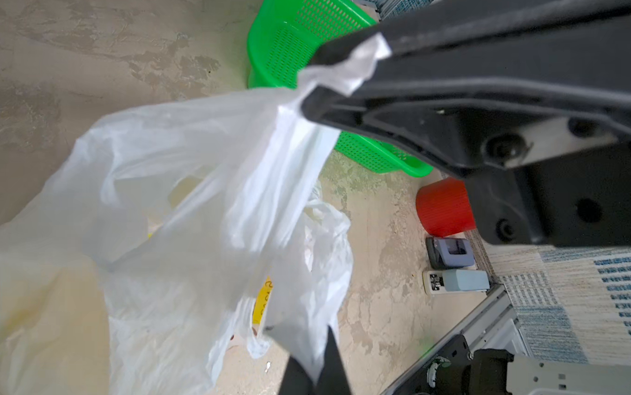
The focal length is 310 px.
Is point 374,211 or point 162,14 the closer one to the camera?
point 162,14

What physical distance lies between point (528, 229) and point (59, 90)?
46.8 centimetres

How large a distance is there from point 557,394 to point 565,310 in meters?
0.389

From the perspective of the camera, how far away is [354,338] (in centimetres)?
48.4

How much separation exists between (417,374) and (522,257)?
0.371 m

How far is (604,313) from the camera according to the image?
60.9cm

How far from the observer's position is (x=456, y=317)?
0.626m

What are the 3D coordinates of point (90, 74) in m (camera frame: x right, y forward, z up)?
(-0.281, 0.379, 0.144)

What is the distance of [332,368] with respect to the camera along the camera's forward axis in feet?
0.263

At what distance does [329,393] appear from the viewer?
0.240ft

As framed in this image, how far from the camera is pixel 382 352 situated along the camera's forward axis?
507 mm

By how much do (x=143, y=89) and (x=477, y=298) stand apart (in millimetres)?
724

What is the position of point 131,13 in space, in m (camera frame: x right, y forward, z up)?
(-0.264, 0.427, 0.248)

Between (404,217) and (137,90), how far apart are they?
495 mm

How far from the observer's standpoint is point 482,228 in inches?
4.67

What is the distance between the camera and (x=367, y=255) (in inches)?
21.35

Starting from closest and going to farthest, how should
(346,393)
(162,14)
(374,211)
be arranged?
(346,393), (162,14), (374,211)

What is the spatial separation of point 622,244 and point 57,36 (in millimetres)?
534

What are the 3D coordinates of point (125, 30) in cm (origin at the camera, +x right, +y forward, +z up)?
(-26.5, 41.6, 21.8)

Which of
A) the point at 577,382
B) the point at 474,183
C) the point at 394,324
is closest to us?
the point at 474,183

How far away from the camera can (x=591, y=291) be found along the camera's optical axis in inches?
24.15

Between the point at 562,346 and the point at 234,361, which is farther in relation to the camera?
the point at 562,346
